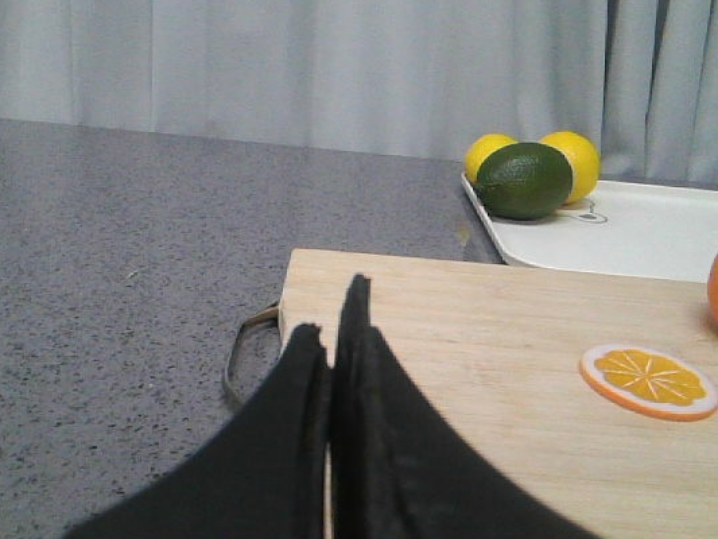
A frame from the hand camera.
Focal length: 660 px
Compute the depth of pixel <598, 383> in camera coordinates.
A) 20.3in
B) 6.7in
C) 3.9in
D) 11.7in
D) 11.7in
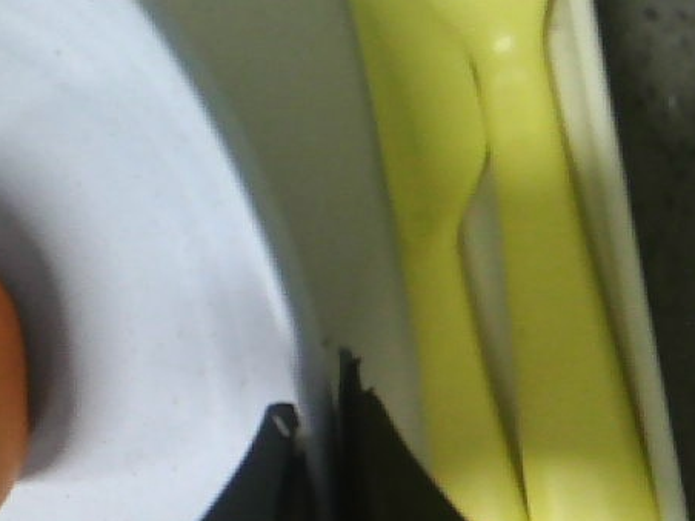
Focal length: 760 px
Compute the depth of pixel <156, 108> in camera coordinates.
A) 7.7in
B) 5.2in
B) 5.2in
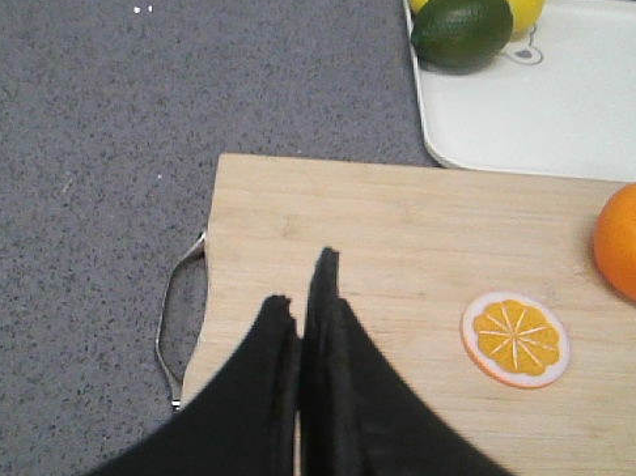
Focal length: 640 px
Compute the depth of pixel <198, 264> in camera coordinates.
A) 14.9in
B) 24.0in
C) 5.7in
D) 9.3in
A) 14.9in
